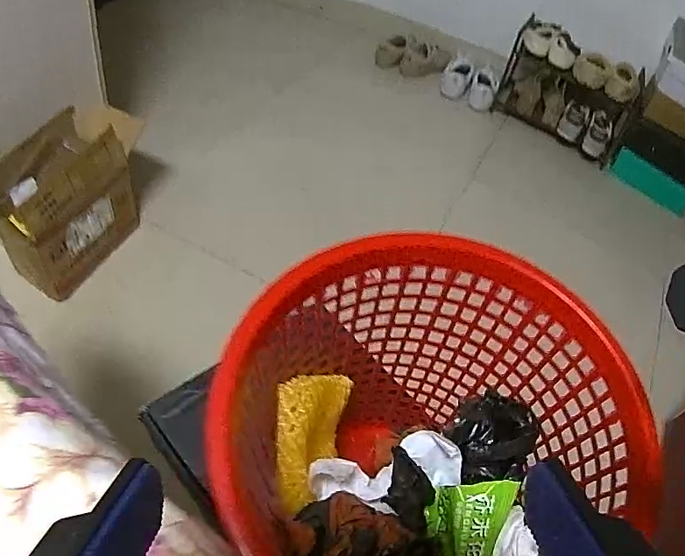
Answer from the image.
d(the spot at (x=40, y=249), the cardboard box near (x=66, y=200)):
10 centimeters
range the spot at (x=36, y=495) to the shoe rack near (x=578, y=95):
164 centimeters
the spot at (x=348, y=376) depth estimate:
34 centimeters
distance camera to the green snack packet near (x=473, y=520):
24 centimeters
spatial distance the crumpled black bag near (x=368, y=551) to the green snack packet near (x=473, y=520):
6 centimeters
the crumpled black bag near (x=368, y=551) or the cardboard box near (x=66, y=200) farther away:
the cardboard box
